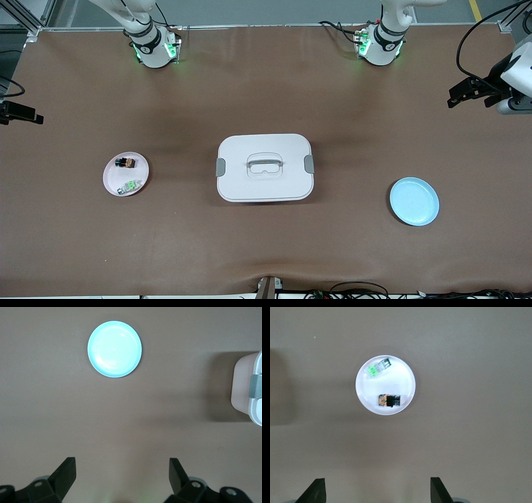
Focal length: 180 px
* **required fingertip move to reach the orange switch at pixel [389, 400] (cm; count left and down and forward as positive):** (-1.5, -6.3, 39.4)
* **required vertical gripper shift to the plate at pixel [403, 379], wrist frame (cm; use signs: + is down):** -12.9
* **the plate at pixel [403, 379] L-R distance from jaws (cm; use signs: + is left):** -5.6
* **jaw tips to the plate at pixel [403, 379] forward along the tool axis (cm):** 40.1
